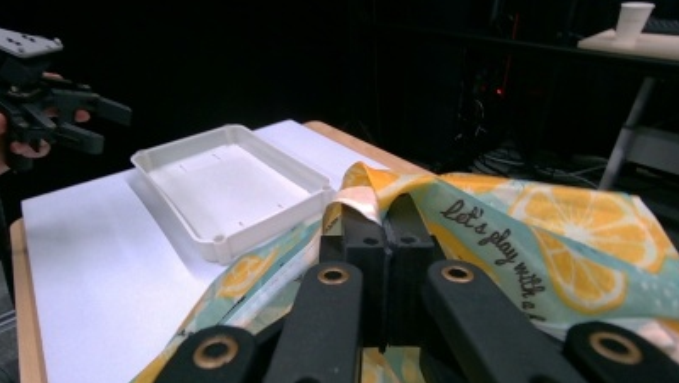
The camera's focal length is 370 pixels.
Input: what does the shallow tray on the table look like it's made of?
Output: It looks like white plastic.
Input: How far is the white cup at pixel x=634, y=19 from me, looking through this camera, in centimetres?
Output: It's roughly 102.8 centimeters from the lens.
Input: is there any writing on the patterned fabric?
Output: Yes, in dark script.
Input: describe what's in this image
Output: A black gripper is pinching a lemon-print cloth next to an empty white tray on a white-topped table, with another gripper held by a hand at the left and a cup in the background.
